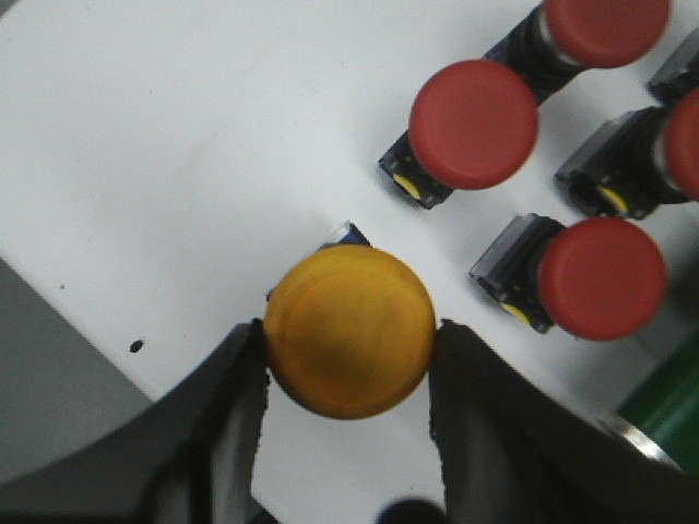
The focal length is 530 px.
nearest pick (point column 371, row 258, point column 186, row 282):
Point column 371, row 258
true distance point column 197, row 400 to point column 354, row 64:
18.1 centimeters
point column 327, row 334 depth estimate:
11.6 centimeters
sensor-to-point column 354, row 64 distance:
23.3 centimeters
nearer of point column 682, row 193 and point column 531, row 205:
Point column 682, row 193
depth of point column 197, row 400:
8.5 centimeters
